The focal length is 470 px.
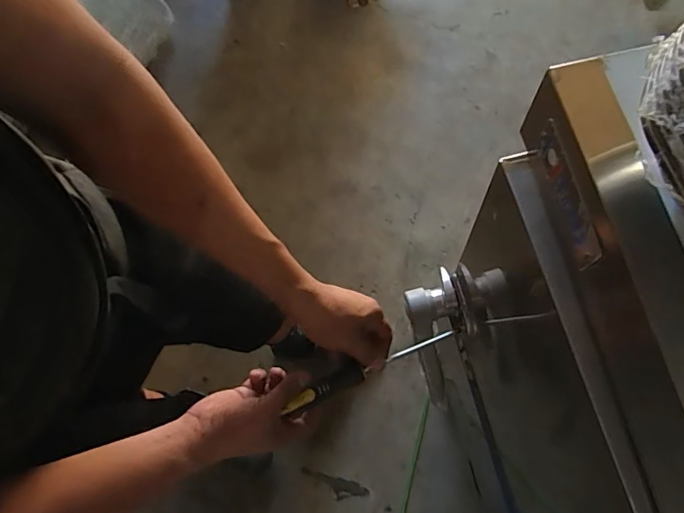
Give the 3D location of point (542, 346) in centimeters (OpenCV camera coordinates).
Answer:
(60.6, 27.2, 138.8)

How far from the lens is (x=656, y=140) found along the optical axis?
0.165m

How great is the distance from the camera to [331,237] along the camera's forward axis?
139.3 centimetres

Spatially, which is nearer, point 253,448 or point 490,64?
point 253,448

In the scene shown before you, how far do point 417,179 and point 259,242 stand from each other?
3.579 feet

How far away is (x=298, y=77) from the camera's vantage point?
5.259ft

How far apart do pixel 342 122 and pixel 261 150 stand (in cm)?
27.4

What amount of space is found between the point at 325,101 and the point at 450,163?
45.9cm

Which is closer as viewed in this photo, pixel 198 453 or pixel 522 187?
pixel 522 187

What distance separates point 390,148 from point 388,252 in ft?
1.178

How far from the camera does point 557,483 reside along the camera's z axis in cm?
116.7

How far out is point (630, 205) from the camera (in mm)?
235

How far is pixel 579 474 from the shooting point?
3.816ft

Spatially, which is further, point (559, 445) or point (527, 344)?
point (527, 344)

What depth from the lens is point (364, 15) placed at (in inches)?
64.02

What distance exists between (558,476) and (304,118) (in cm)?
127.7

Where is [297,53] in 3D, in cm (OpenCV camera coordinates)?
(-14.7, -69.1, 163.1)

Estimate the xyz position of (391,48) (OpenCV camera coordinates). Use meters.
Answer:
(0.171, -0.706, 1.602)

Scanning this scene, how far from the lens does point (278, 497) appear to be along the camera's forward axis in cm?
126.6

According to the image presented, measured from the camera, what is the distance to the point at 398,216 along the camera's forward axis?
1.415 metres

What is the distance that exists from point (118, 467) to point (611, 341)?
0.409 metres

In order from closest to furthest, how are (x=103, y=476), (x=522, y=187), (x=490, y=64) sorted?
(x=522, y=187), (x=103, y=476), (x=490, y=64)

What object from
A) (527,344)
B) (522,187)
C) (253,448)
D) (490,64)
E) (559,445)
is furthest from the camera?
(490,64)
